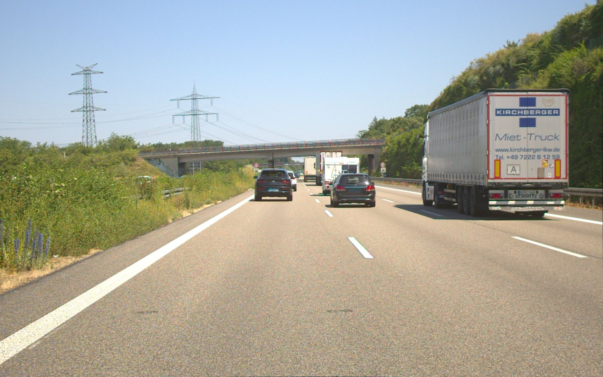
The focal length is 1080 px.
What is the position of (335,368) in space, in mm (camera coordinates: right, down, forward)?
(282, 1417, 8367)

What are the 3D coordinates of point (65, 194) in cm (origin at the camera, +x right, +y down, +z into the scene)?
(-454, 18, 2090)

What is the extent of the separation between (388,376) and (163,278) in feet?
25.5

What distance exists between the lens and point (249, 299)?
42.4ft

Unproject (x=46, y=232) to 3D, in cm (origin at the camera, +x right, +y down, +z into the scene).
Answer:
(-414, 78, 1766)

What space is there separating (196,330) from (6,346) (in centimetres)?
184

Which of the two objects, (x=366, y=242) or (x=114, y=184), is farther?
(x=114, y=184)

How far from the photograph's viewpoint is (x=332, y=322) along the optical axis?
10.9 metres

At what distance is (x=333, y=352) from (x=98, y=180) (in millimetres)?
17806

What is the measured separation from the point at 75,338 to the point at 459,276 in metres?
7.31

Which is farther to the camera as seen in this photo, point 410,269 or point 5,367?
point 410,269

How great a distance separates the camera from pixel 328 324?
1088 centimetres

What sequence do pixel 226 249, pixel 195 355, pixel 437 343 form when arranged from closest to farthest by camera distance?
pixel 195 355, pixel 437 343, pixel 226 249

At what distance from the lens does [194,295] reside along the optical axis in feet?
43.8

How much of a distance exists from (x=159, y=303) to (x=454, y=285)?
171 inches

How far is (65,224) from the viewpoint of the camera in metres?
20.3

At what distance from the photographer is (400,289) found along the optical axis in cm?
1412

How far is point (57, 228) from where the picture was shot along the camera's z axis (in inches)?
768

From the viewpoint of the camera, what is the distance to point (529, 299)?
42.4ft

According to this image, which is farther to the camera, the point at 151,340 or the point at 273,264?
the point at 273,264

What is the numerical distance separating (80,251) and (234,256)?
9.16 feet

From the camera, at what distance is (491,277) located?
15.6m

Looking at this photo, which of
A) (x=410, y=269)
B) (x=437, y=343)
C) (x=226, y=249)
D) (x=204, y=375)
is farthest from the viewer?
(x=226, y=249)
